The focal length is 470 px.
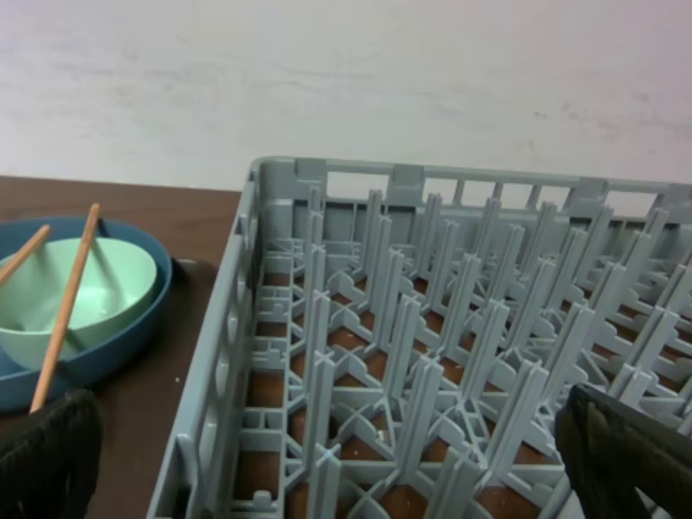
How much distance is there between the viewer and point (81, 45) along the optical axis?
50.9cm

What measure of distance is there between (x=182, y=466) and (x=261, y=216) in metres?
0.286

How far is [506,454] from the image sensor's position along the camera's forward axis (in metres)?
0.269

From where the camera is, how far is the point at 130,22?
1.647 ft

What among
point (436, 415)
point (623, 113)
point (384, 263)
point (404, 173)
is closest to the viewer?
point (436, 415)

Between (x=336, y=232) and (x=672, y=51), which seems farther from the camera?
(x=672, y=51)

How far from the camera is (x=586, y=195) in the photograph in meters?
0.456

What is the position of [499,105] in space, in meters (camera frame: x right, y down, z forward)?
(0.186, -0.187, 0.577)

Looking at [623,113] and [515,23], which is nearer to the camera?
[515,23]

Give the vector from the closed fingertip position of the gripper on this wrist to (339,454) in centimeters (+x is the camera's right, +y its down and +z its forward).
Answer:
(0.1, 8.1, 18.1)

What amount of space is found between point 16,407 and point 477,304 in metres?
0.350

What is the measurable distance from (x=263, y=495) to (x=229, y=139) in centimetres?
44.4

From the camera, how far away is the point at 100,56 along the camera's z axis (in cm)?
51.7

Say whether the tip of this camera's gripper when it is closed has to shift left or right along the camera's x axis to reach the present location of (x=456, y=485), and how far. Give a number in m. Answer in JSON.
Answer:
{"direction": "right", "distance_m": 0.062}

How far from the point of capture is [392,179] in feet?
1.484

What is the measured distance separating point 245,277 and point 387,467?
0.471ft

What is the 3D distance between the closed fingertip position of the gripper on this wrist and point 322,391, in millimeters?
140

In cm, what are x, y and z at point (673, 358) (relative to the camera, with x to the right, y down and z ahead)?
(27.1, 8.2, 39.9)

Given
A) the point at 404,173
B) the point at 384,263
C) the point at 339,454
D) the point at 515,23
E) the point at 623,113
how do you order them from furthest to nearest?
the point at 623,113, the point at 515,23, the point at 404,173, the point at 384,263, the point at 339,454

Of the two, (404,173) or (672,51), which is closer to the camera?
(404,173)

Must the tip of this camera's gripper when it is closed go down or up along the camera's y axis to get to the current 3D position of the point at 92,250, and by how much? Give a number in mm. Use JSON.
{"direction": "up", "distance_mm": 42}

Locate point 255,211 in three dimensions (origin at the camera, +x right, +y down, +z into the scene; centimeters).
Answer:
(-7.4, -4.0, 38.0)

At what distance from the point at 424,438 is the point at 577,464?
0.577ft

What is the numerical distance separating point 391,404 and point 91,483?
0.768 feet

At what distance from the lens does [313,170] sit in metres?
0.443

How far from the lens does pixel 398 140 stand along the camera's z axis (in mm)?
590

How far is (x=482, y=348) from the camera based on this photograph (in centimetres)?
29.8
